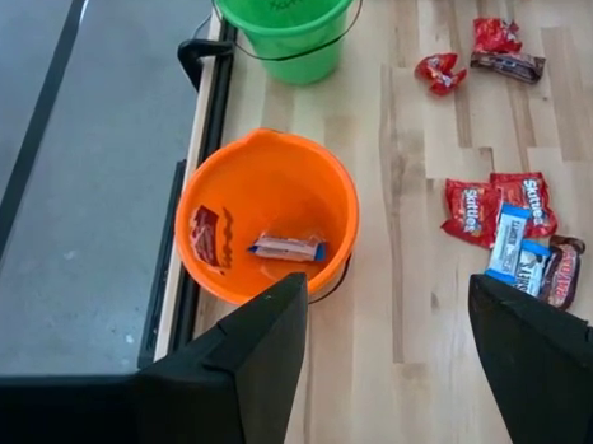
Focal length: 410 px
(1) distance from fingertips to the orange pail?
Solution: about 371 mm
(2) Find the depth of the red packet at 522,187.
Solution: about 507 mm
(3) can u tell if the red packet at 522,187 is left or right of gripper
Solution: right
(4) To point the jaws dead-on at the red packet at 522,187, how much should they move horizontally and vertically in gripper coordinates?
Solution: right by 198 mm, then down by 81 mm
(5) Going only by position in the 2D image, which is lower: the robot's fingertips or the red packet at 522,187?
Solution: the robot's fingertips
